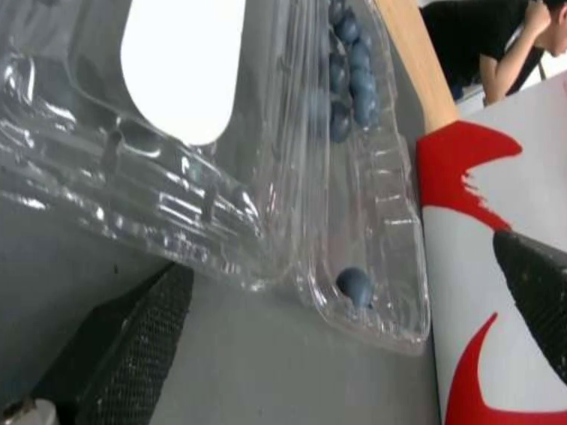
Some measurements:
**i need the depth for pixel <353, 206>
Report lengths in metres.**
It's roughly 0.23 m from the lens.

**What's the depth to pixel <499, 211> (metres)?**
Pixel <499, 211> sits about 0.29 m away.

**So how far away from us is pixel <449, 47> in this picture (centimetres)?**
It's roughly 164 cm from the lens.

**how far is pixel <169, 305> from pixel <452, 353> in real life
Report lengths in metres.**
About 0.26 m.

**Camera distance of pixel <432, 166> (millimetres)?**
The camera is 365 mm from pixel <432, 166>.

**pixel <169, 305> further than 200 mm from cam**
no

